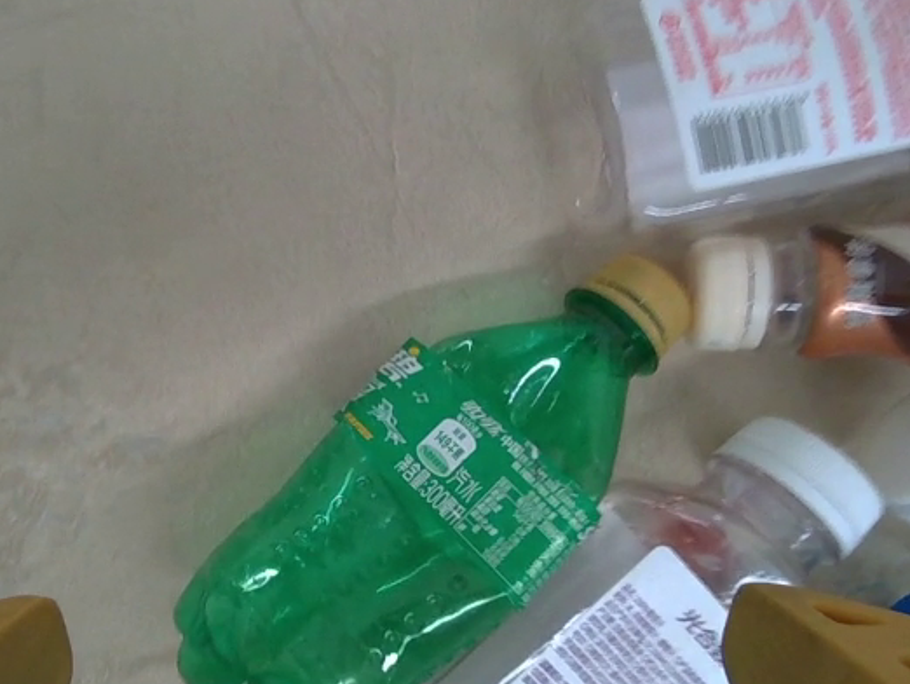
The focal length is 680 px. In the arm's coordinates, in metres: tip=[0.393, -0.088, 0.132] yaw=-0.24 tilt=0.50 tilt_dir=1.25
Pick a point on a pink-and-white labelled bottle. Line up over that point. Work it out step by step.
Pink-and-white labelled bottle: pixel (774, 79)
Going straight down, the gripper lands at: (374, 524)
Error right in the picture ~ 0.096 m
Error up in the picture ~ 0.109 m
Picture right, in the arm's axes = (cos(yaw), sin(yaw)) = (cos(-0.24), sin(-0.24)) = (0.971, -0.238)
Picture up, in the arm's axes = (-sin(yaw), cos(yaw)) = (0.238, 0.971)
Move = error right * picture right + error up * picture up = 0.096 * (0.971, -0.238) + 0.109 * (0.238, 0.971) = (0.119, 0.083) m
Goal = tip + move = (0.393, -0.088) + (0.119, 0.083) = (0.512, -0.005) m
Distance to move = sqrt(0.119**2 + 0.083**2) = 0.145 m
Already lined up (within 0.02 m)? 0.145 >= 0.02, so no
